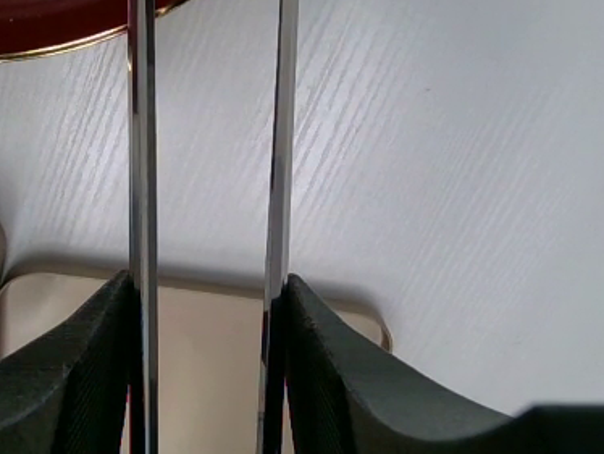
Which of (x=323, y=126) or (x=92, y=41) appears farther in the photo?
(x=323, y=126)

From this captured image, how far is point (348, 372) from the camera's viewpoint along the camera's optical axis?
9.0 cm

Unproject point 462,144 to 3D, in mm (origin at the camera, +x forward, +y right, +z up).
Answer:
(277, 67, 35)

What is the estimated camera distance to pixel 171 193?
0.27 m

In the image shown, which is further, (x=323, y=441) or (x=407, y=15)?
(x=407, y=15)

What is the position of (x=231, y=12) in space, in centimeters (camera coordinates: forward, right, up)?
(23.4, -2.7, 8.1)

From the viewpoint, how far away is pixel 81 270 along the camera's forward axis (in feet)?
0.90

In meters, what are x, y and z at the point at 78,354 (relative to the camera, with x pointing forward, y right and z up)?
(0.091, -0.033, -0.019)

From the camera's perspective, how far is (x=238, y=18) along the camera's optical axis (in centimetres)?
23.5

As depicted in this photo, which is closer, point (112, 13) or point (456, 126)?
point (112, 13)

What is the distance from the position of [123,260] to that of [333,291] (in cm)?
9.8

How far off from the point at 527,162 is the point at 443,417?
0.23 metres

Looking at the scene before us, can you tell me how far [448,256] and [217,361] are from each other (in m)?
0.12

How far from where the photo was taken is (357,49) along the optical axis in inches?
9.82

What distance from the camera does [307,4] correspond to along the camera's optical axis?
238mm

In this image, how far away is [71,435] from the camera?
0.256 ft

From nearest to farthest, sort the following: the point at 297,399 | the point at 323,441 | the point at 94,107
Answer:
1. the point at 323,441
2. the point at 297,399
3. the point at 94,107

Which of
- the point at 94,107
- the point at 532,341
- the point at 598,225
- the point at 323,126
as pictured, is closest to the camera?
the point at 94,107

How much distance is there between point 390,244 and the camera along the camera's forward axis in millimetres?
294

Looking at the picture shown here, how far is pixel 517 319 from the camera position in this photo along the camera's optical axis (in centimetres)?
32.7

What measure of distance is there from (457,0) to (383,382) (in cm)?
19.8

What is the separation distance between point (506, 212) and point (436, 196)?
0.03 metres

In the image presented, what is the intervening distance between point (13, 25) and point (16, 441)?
0.648 feet
